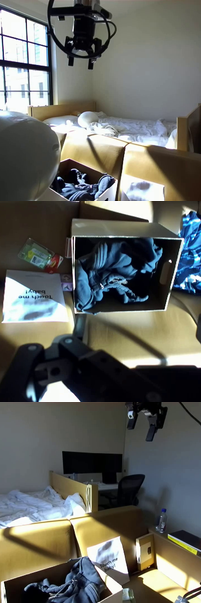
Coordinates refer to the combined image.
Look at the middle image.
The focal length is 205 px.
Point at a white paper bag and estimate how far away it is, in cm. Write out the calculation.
Position in the image: (35, 293)
Endpoints: (4, 296), (63, 295)
Size in pixels = √((63 - 4)² + (296 - 295)²) = 59 px
Real size ≈ 22.9 cm
Distance from the camera = focal length · real size / size in pixels = 205 · 22.9 / 59 = 79.6 cm
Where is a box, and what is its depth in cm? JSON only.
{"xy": [109, 229], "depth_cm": 74.5}
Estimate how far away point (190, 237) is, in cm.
103.6
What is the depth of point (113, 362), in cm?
9.1
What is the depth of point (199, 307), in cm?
108.1
